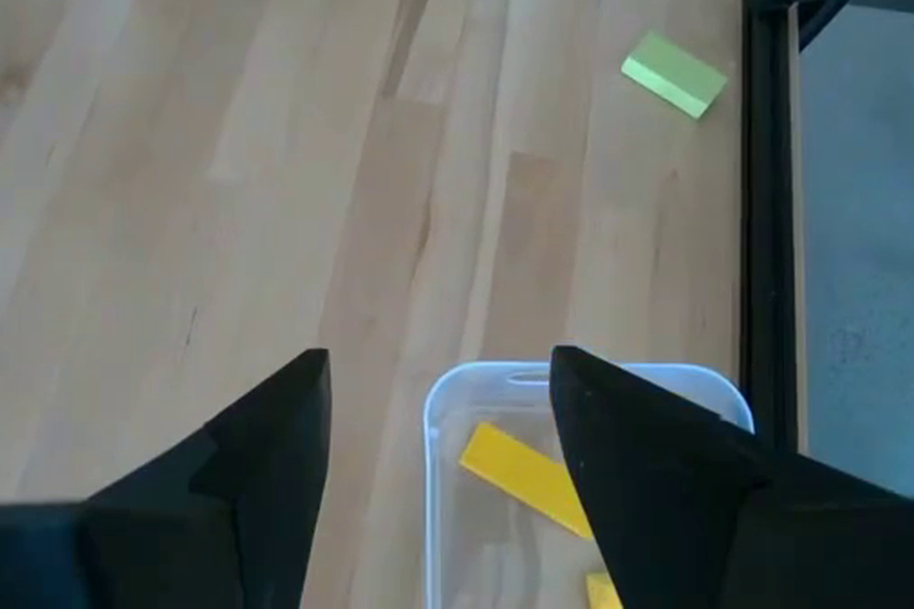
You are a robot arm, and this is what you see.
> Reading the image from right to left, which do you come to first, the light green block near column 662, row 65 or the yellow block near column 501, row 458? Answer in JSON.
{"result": "the light green block"}
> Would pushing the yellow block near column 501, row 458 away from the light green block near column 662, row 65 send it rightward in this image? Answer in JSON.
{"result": "no"}
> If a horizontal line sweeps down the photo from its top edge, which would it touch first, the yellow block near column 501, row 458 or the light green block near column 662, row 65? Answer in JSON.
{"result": "the light green block"}
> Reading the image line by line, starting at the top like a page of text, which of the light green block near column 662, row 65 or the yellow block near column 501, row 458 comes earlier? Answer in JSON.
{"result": "the light green block"}
